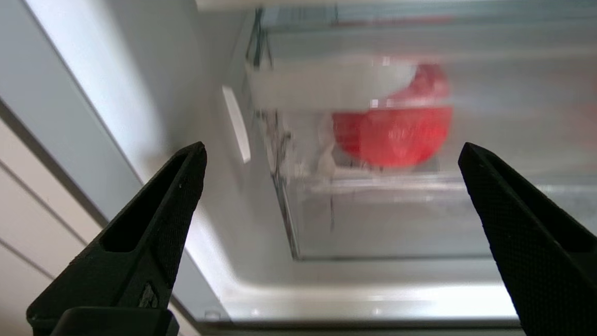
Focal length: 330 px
Check the photo: how much farther is the surface at (x=395, y=265) than the surface at (x=96, y=255)? I need it in mm.
142 mm

In this image, which is closer: the surface at (x=292, y=322) or the surface at (x=541, y=263)?
the surface at (x=541, y=263)

How far does the surface at (x=352, y=304) lie from the point of view of this shot? I need it in mm.
213 mm

Tell me the distance from the viewpoint to the surface at (x=87, y=283). I need it in mm.
70 mm

camera to the surface at (x=460, y=308) distance pls
I need it in mm.
211 mm

Calculate the distance from the surface at (x=96, y=255) to the surface at (x=395, y=265). I need it in mm.
183 mm

